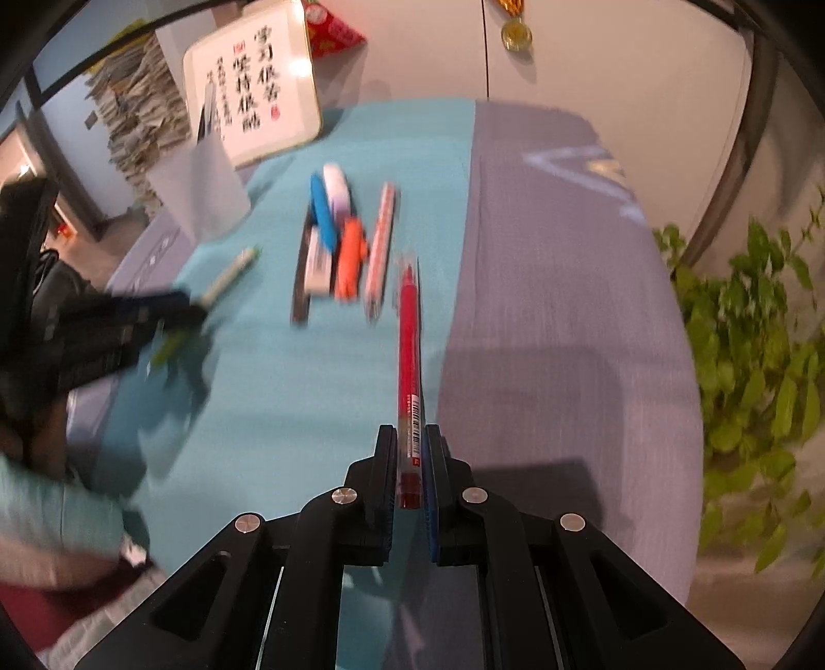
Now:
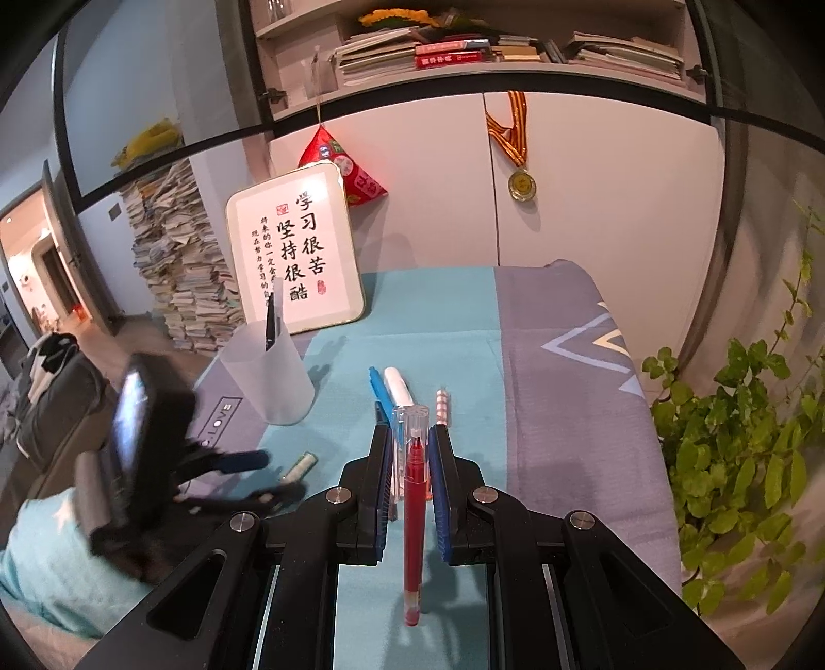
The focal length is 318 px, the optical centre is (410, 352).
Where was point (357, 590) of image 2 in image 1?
[240, 422]
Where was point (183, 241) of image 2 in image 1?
[158, 123]
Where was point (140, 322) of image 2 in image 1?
[123, 221]
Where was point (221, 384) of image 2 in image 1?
[164, 223]
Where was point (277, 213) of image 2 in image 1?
[233, 51]
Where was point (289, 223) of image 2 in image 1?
[245, 58]
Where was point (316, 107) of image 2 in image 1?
out of view
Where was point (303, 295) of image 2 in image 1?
[255, 124]
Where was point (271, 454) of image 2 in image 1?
[192, 274]
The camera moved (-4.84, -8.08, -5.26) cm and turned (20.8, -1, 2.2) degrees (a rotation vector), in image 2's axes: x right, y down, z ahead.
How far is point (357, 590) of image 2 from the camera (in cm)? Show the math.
In image 1: (240, 422)
Lens distortion: too large to triangulate
Depth by eye: about 18.3 cm
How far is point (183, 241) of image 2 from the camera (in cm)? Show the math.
In image 1: (158, 123)
Lens distortion: too large to triangulate
Depth by eye: about 94.9 cm
